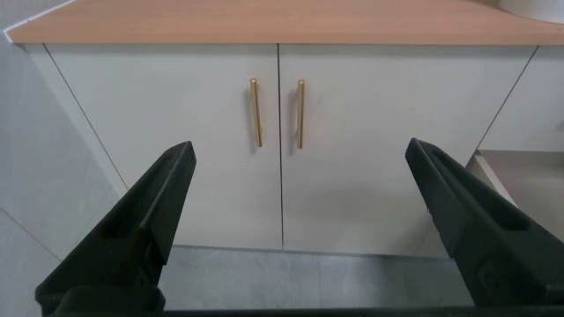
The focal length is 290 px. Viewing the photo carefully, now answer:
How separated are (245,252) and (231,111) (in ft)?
2.171

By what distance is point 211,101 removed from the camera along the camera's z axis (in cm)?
54.0

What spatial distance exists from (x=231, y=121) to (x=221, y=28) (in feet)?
0.572

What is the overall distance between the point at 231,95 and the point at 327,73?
0.177 metres

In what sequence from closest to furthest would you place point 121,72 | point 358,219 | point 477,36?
1. point 477,36
2. point 121,72
3. point 358,219

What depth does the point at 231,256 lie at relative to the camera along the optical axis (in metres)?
1.043

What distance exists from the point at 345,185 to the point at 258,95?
1.014 feet

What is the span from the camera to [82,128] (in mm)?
615

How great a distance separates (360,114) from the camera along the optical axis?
539 mm

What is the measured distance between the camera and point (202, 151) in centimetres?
63.6

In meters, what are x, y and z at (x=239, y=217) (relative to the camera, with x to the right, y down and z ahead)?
(-0.114, 0.154, 0.807)

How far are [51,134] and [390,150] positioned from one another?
0.682 m

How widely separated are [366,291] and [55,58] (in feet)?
3.306

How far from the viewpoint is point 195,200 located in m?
0.765

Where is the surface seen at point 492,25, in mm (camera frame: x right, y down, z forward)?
(347, -225, 459)

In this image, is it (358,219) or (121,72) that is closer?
(121,72)

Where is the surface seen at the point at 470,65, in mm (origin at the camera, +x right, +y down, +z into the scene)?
(309, -157, 457)

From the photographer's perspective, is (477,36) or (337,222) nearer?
(477,36)

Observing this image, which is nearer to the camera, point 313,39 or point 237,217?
point 313,39

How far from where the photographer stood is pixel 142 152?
65.4cm

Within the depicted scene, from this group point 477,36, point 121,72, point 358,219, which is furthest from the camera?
point 358,219

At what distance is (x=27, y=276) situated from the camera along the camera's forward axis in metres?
0.521

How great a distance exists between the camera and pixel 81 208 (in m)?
0.643
